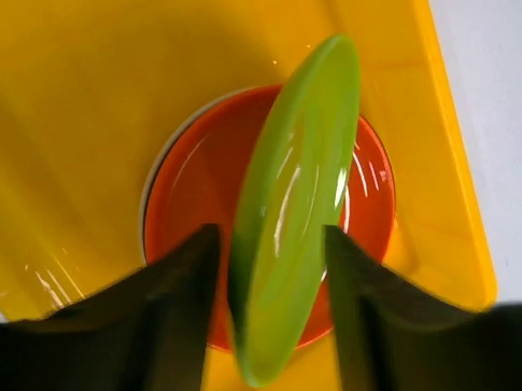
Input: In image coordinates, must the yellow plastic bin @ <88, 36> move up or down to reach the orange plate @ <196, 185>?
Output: Down
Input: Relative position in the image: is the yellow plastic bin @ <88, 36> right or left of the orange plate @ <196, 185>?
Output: Left
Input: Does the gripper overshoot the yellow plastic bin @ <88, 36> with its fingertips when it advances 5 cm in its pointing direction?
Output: No
